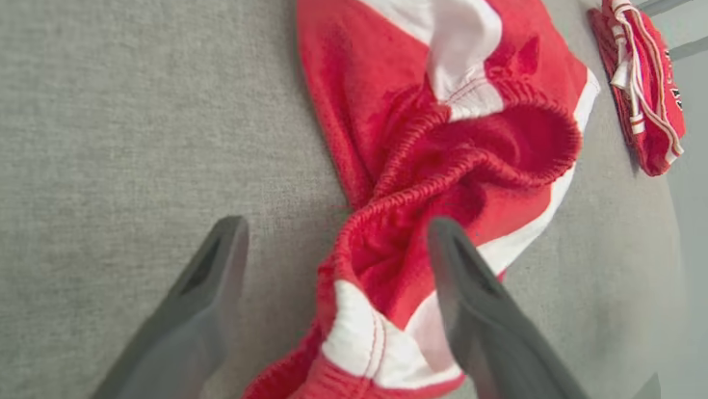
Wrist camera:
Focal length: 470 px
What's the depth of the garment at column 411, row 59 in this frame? roughly 17.9 cm
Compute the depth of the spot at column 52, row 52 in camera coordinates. roughly 13.7 cm
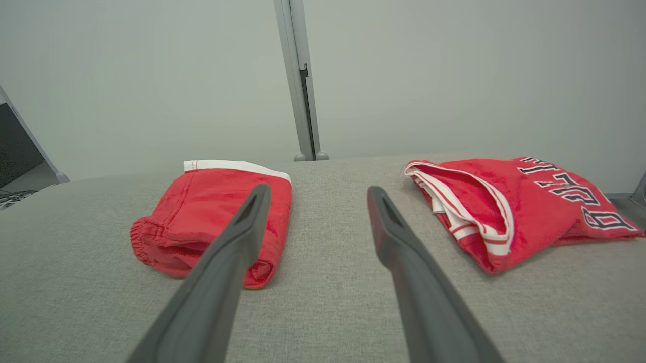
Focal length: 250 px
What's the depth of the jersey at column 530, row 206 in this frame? roughly 26.0 cm
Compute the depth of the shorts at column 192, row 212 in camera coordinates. roughly 26.5 cm
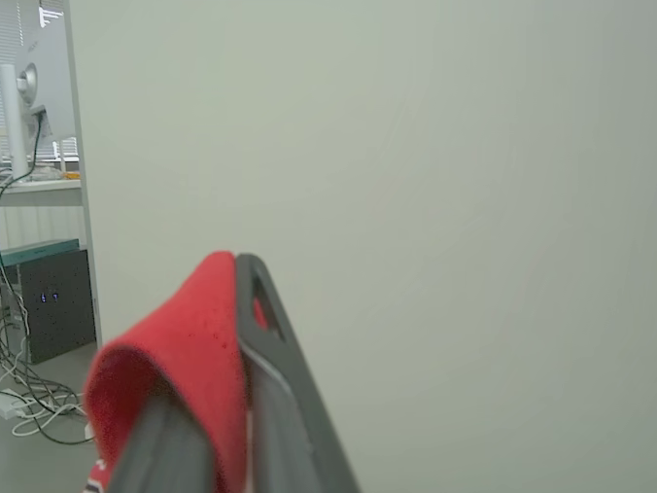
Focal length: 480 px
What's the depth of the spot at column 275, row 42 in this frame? roughly 68.7 cm
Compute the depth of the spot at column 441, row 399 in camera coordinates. roughly 59.1 cm
